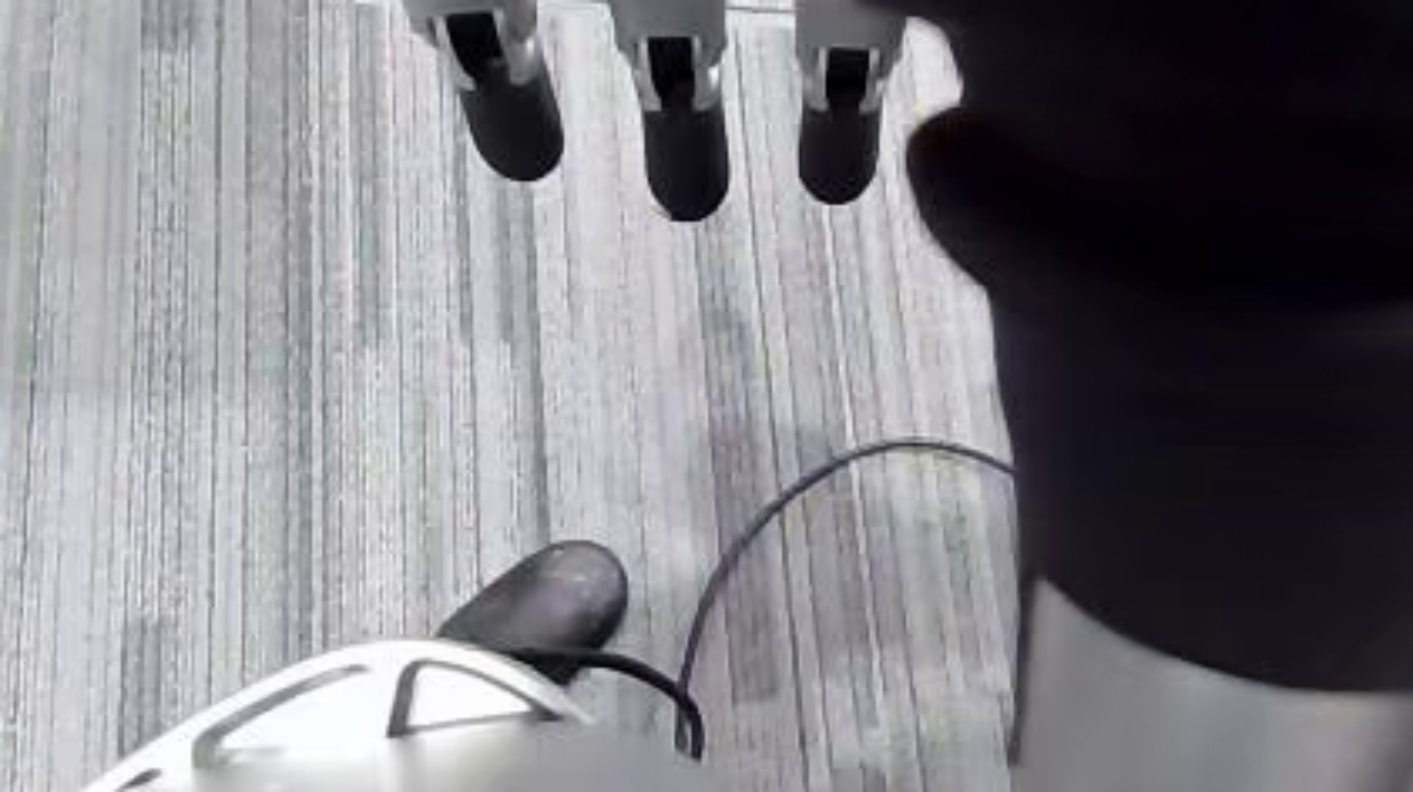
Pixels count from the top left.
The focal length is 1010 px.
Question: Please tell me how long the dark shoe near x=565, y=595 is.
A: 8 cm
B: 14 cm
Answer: A: 8 cm

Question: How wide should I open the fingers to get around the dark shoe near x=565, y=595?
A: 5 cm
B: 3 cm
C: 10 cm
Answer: A: 5 cm

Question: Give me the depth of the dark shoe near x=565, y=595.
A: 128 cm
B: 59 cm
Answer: B: 59 cm

